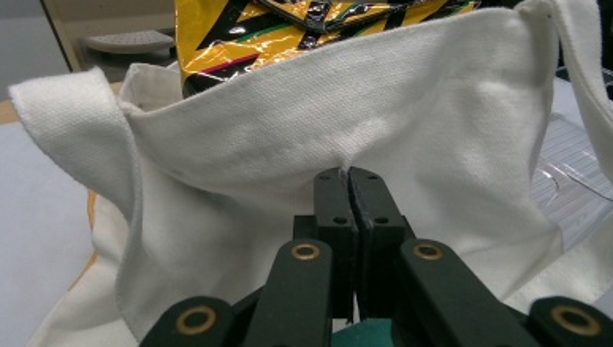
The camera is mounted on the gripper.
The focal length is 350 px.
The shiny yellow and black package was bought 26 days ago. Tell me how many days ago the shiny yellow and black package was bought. The shiny yellow and black package was bought 26 days ago.
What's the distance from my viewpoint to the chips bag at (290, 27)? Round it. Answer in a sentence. That's 19 centimeters.
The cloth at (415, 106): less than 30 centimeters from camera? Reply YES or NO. YES
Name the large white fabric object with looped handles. A tote bag
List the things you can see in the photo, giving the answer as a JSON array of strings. ["white fabric tote bag", "shiny yellow and black package", "black robot gripper", "clear plastic object", "teal object", "white table surface"]
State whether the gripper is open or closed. Closed
